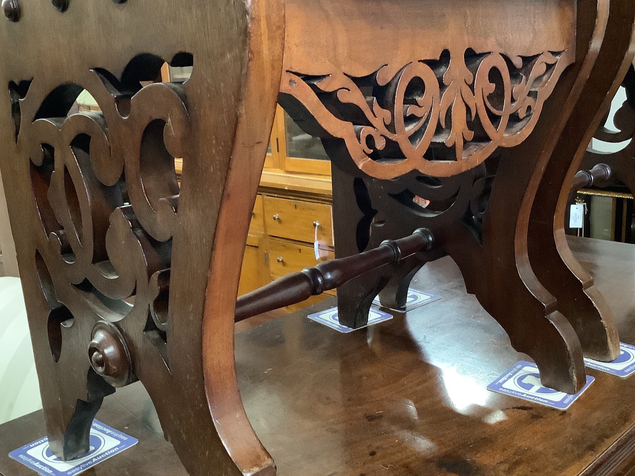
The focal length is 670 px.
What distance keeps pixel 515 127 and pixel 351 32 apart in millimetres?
245

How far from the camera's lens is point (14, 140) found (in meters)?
0.62

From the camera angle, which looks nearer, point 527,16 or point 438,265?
point 527,16

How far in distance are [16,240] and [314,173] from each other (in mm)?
2067

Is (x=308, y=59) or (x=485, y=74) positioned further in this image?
(x=485, y=74)

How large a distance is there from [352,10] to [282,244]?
2318 mm

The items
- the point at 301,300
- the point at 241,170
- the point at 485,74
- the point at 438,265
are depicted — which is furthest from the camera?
the point at 438,265

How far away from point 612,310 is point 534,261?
24 centimetres

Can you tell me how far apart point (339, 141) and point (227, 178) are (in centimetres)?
11

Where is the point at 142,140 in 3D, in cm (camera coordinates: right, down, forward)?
(-13, -7, 49)

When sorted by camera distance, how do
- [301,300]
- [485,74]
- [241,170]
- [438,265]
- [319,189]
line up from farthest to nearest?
[319,189] > [438,265] > [301,300] > [485,74] > [241,170]

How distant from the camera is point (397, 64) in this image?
502mm

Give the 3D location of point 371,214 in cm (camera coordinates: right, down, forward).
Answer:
(8, -3, 98)

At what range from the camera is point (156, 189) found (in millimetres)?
502

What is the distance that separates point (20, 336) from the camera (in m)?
1.09

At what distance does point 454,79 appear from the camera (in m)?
0.55

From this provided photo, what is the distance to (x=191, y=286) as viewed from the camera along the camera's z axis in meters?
0.46

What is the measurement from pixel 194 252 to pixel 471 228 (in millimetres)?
482

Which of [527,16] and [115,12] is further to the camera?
[527,16]

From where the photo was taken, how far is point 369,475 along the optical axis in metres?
0.63

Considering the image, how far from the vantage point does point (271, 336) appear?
1.00m

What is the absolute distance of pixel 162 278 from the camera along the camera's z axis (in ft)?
1.63

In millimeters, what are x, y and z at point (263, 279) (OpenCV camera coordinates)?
(-237, 184, 2927)
